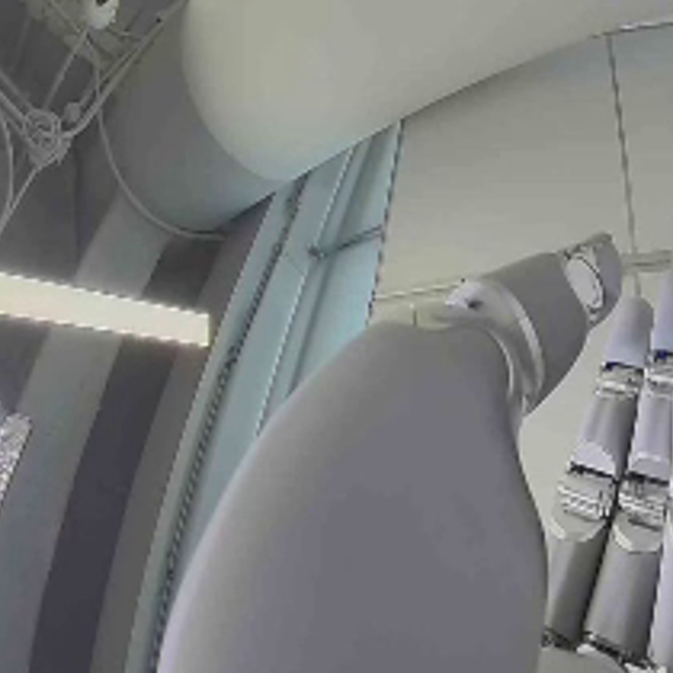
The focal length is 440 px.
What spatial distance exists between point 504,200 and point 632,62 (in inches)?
28.16

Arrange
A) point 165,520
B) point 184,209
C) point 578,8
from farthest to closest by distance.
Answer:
point 184,209
point 165,520
point 578,8

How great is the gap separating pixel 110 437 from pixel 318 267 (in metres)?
1.20

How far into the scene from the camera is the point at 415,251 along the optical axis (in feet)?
4.61

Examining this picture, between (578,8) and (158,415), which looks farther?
(158,415)

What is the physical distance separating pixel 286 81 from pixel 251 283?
0.78 m

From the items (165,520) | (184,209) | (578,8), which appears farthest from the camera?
(184,209)

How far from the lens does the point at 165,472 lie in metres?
1.42

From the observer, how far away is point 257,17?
1.30 meters

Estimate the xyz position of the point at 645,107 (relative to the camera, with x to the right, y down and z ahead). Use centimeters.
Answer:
(95.6, -65.2, 112.1)

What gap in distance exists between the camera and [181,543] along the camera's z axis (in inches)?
55.54

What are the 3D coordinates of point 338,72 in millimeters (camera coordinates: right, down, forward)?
(-31, -697, 1398)

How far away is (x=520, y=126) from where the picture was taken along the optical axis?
1.41 m

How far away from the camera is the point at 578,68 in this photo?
1.39m

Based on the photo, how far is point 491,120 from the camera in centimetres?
151.7

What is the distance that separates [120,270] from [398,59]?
4.152 feet

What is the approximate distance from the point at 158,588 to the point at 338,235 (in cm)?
157.9

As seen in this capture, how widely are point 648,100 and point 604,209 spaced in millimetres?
451

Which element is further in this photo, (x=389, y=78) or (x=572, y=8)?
(x=389, y=78)

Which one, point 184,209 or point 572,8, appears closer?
point 572,8

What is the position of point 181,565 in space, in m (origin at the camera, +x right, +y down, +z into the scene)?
(-0.547, 0.576, 1.380)

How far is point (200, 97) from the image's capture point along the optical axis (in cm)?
153.3

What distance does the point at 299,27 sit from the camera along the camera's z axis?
1.29 m
